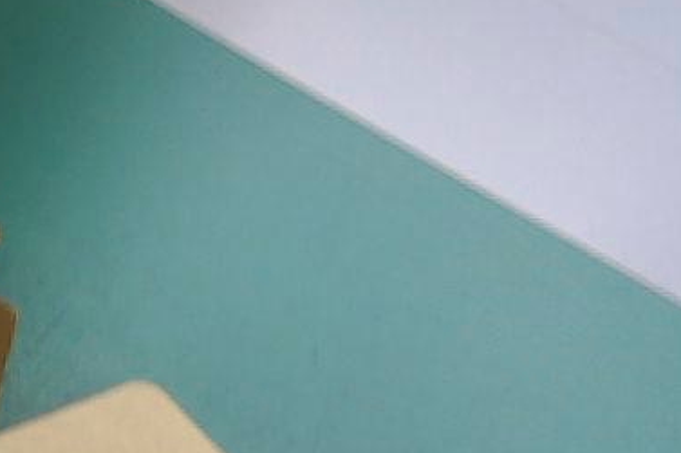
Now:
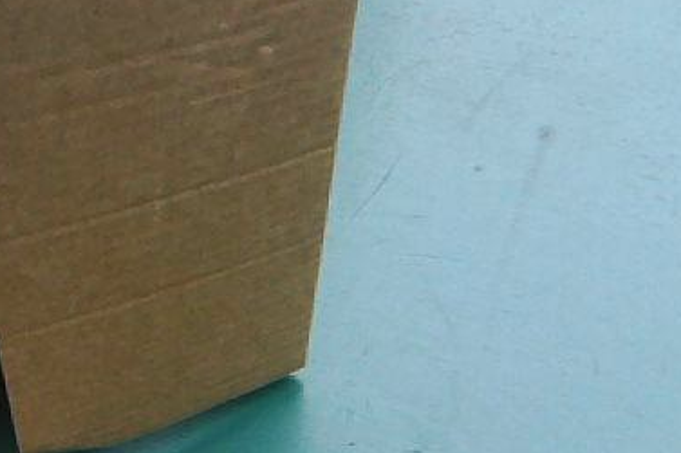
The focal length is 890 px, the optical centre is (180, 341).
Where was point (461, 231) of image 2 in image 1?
out of view
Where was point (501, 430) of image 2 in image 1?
out of view
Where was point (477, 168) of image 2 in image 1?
out of view
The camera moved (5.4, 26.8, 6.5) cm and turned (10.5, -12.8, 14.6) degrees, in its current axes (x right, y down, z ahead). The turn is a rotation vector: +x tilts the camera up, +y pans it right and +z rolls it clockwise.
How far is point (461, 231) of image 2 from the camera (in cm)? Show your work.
Match in image 1: out of view, so can't triangulate
Depth by eye ≈ 34.5 cm
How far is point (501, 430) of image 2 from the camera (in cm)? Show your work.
Match in image 1: out of view, so can't triangulate
Depth by eye ≈ 28.9 cm
